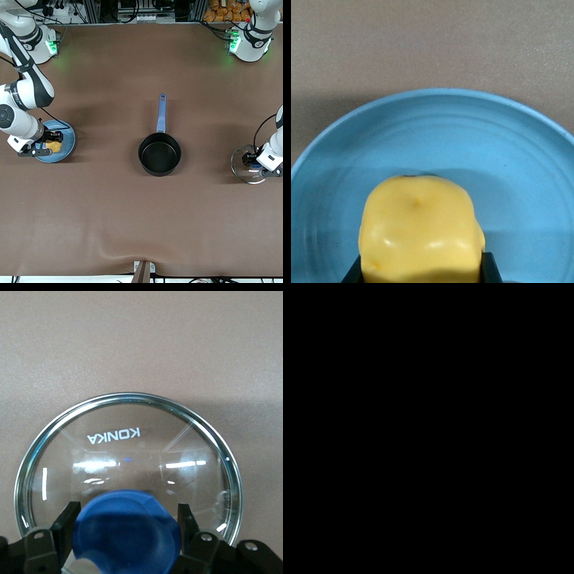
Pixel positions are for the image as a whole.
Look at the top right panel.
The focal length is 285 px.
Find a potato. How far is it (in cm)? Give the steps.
Location: (418, 241)
Edge pixels: (360, 259), (480, 259)
Size in pixels = 480 − 360 = 120 px
Real size ≈ 5.4 cm
Distance from the camera = focal length × real size / size in pixels = 285 × 5.4 / 120 = 12.8 cm
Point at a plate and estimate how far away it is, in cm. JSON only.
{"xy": [539, 182], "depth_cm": 15.5}
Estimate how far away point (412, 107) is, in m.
0.144
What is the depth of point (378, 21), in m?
0.148
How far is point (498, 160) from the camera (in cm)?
15.5
